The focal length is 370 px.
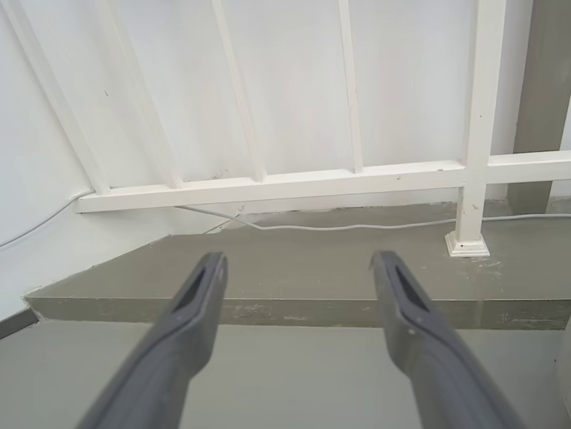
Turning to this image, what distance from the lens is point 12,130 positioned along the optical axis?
2.443ft

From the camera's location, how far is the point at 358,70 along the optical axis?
2.720ft

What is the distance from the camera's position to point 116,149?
0.87 m

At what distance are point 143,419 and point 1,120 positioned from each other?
0.89 meters

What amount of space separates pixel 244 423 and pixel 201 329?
0.58m

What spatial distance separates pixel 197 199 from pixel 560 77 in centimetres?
75.0

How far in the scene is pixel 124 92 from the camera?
0.84 m

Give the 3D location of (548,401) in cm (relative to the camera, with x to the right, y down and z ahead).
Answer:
(37.9, 26.8, 50.5)

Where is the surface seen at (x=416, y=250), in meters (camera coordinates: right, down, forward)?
(0.268, 0.073, 0.751)

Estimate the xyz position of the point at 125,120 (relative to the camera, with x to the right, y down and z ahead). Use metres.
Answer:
(-0.372, -0.218, 0.859)

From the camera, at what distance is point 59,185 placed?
824 mm

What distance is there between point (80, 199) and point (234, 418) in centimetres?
59.6

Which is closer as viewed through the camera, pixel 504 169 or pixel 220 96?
pixel 504 169

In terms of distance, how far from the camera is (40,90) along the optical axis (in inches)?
29.57

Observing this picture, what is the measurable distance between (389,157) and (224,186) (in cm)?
42.2

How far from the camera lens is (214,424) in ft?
1.89

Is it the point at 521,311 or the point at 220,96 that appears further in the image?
the point at 220,96

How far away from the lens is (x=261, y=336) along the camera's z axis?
2.357 feet

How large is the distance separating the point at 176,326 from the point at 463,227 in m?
0.71

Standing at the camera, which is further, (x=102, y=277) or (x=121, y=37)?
(x=102, y=277)

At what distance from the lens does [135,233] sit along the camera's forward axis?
963mm
